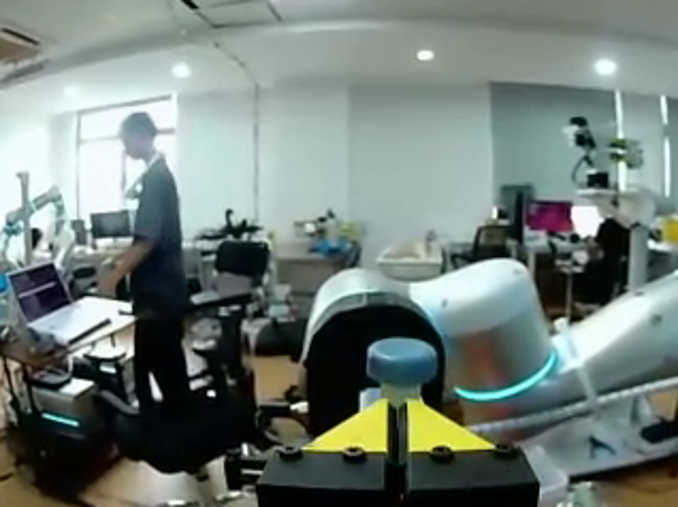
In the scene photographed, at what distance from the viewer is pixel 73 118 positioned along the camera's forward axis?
17.247ft

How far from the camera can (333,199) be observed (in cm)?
488.4

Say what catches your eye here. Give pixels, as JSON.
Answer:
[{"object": "test tube", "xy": [399, 367]}]

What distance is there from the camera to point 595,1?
2.486 m

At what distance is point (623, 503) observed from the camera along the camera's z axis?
136.5 cm

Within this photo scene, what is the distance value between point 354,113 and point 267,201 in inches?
53.47

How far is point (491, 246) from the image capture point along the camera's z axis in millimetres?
4350

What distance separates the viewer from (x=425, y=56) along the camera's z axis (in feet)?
12.769

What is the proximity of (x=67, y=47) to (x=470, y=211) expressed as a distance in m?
4.441

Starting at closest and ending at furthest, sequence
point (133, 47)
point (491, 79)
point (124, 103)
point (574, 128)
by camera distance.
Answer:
point (574, 128) → point (133, 47) → point (491, 79) → point (124, 103)

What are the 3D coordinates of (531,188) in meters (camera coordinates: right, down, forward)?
(2.187, -0.738, 4.793)

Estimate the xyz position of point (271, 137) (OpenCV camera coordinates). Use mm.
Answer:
(-762, -1278, 4888)

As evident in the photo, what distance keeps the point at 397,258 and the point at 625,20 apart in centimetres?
268.2

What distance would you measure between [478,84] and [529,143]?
2.980 ft

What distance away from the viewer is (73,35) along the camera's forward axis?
2.898 metres

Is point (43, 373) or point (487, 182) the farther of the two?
point (487, 182)

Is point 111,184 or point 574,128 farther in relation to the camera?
point 111,184

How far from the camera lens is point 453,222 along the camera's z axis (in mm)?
4863
